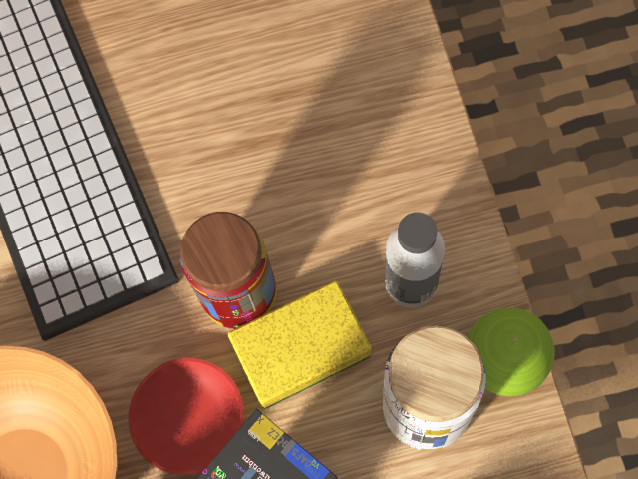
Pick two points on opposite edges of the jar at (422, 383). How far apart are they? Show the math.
Actual span ≈ 7.4 cm
Opposite edges: (386, 365), (475, 410)
Span in the image = √((475 - 386)² + (410 - 365)²) = 100 px
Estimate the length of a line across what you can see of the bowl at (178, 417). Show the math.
Actual span ≈ 9.7 cm
Opposite edges: (145, 457), (220, 369)
Span in the image = √((220 - 145)² + (457 - 369)²) = 116 px
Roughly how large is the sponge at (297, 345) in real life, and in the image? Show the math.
Actual span ≈ 10.4 cm
Opposite edges: (245, 371), (356, 317)
Span in the image = √((356 - 245)² + (371 - 317)²) = 123 px
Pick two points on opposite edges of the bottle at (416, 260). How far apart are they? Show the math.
Actual span ≈ 4.4 cm
Opposite edges: (385, 255), (440, 264)
Span in the image = √((440 - 385)² + (264 - 255)²) = 56 px
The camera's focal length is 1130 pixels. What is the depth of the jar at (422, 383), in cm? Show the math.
Distance = focal length · actual span / span in the image = 1130 · 7.4 / 100 = 83.6 cm
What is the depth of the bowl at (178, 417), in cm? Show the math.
Distance = focal length · actual span / span in the image = 1130 · 9.7 / 116 = 94.5 cm
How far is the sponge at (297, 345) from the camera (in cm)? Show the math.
Distance = focal length · actual span / span in the image = 1130 · 10.4 / 123 = 95.5 cm
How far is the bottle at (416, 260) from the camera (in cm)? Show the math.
Distance = focal length · actual span / span in the image = 1130 · 4.4 / 56 = 88.8 cm
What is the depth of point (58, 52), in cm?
107.6
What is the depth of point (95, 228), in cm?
101.6
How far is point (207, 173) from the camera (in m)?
1.046
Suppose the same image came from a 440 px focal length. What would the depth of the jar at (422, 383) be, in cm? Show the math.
Distance = focal length · actual span / span in the image = 440 · 7.4 / 100 = 32.6 cm
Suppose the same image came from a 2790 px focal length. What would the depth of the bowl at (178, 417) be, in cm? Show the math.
Distance = focal length · actual span / span in the image = 2790 · 9.7 / 116 = 233.3 cm
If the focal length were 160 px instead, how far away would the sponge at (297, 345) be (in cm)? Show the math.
Distance = focal length · actual span / span in the image = 160 · 10.4 / 123 = 13.5 cm
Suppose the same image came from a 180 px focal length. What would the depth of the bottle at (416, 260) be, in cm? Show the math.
Distance = focal length · actual span / span in the image = 180 · 4.4 / 56 = 14.1 cm
